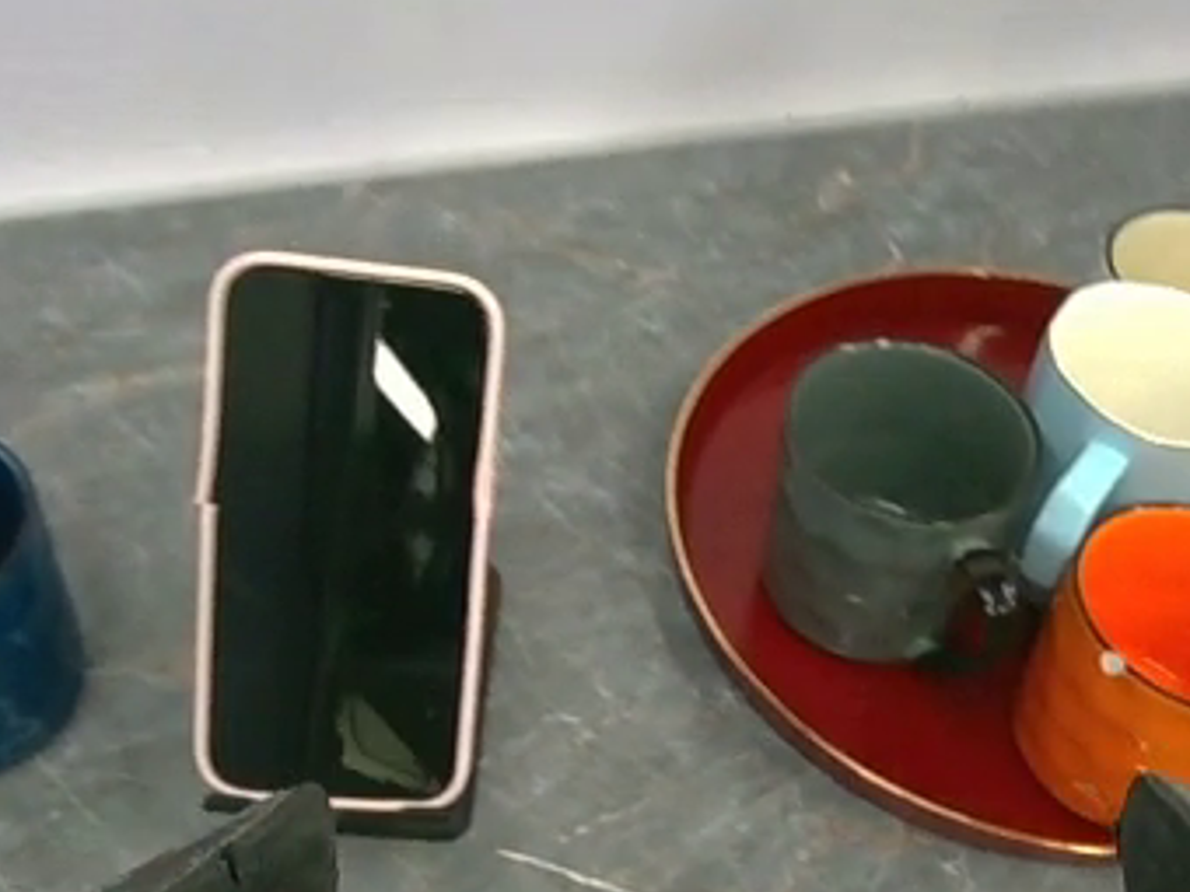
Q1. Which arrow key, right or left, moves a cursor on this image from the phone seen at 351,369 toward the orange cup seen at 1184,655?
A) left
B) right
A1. B

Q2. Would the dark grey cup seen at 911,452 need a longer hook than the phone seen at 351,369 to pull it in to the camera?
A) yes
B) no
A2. A

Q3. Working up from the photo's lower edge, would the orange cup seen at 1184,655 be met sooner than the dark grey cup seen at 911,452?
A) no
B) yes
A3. B

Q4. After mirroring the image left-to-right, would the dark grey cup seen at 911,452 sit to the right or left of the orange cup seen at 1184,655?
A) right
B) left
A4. A

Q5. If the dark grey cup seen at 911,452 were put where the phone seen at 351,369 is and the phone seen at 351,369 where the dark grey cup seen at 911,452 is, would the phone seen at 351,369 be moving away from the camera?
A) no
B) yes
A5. B

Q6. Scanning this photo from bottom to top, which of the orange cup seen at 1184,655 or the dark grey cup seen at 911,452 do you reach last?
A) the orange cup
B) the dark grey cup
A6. B

